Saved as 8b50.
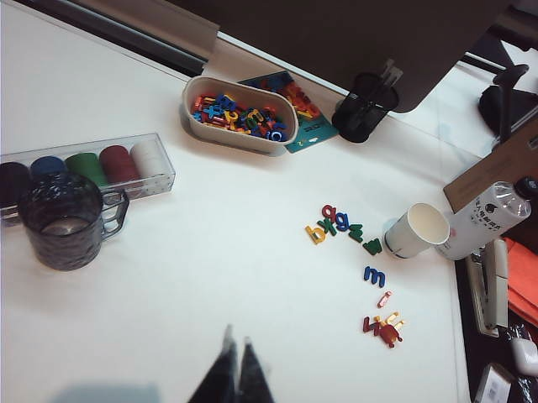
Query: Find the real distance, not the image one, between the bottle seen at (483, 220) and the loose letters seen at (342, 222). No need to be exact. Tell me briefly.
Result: About 8 inches, straight-line.
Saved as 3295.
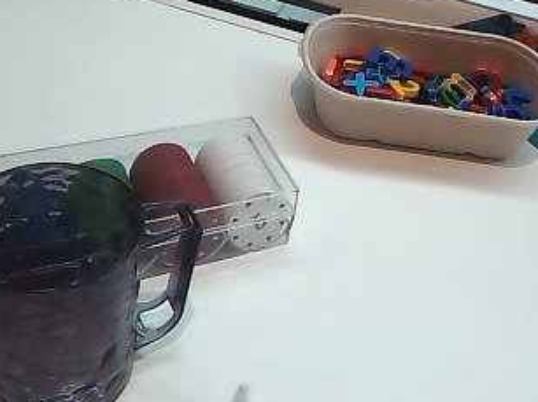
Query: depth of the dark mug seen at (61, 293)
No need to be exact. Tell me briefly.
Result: Roughly 13 inches.
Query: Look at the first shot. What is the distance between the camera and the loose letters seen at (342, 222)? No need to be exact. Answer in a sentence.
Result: The depth is 25 inches.
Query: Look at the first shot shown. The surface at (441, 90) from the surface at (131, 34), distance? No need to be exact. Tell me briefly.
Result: 29 inches
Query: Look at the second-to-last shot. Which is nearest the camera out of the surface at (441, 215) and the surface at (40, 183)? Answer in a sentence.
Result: The surface at (40, 183) is in front.
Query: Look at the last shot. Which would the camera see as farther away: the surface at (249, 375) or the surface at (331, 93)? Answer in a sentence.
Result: That would be the surface at (331, 93).
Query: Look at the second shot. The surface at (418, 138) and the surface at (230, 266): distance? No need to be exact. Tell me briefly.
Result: 7 inches or so.
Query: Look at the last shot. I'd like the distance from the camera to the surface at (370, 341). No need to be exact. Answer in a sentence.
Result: The depth is 17 inches.
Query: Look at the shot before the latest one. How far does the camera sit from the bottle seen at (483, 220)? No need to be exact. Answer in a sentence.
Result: Its depth is about 23 inches.
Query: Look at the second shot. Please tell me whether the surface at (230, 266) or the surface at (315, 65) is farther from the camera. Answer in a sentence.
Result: The surface at (315, 65) is further.
